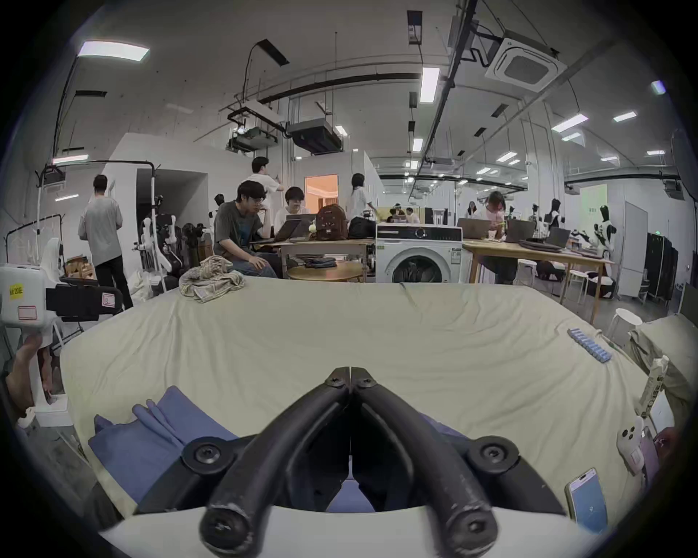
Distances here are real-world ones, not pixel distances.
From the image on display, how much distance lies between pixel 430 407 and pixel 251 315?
23.63 inches

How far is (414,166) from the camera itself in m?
7.455

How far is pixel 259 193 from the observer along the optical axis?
1522 mm

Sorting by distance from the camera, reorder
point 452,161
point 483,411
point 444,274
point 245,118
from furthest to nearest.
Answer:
1. point 452,161
2. point 245,118
3. point 444,274
4. point 483,411

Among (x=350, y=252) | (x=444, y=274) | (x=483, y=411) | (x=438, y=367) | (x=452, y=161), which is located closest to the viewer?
(x=483, y=411)

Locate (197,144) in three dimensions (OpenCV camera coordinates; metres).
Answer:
(-3.591, -3.208, 3.322)

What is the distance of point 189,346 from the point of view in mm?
435

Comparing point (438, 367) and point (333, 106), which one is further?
point (333, 106)

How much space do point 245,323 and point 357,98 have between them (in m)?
7.571

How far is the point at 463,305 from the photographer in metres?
0.682

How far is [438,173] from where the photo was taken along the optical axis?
24.176 ft

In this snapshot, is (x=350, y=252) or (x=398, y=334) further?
(x=350, y=252)

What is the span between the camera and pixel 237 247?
1.491 metres

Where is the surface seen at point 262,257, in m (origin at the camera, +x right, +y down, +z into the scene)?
(-0.786, -0.199, 1.773)

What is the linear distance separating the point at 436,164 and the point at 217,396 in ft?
30.367

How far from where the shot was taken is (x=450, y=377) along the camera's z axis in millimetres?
351

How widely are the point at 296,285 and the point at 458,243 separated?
103.1 centimetres

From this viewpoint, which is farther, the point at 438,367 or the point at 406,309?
the point at 406,309

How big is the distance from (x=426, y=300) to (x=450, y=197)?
8.185 m

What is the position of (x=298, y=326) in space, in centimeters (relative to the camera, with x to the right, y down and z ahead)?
(-14.8, 13.9, 58.1)

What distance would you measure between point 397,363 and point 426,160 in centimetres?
892.8

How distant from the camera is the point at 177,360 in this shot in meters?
0.374

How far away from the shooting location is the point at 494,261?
5.909ft
